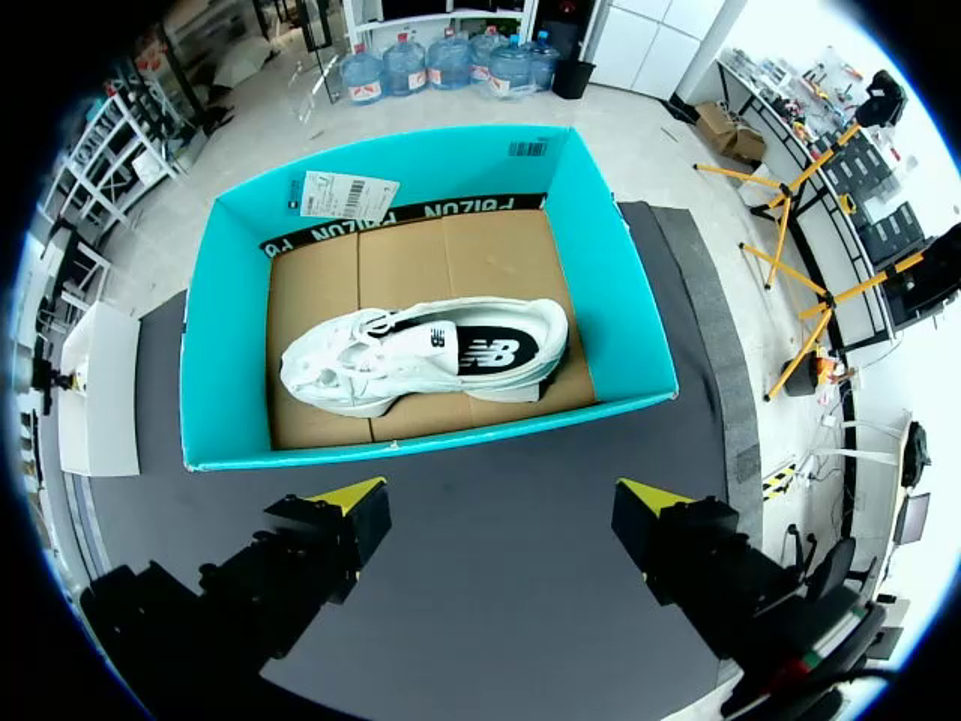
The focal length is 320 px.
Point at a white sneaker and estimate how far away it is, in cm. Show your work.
Position in the image: (428, 353)
Edge pixels: (419, 304), (428, 393)
Size in the image = sqrt((428 - 419)**2 + (393 - 304)**2) = 89 px
Real size ~ 7.7 cm
Distance from the camera = focal length * real size / size in the image = 320 * 7.7 / 89 = 27.7 cm
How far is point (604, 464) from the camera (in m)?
0.34
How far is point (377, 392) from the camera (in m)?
0.26
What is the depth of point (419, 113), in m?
1.39
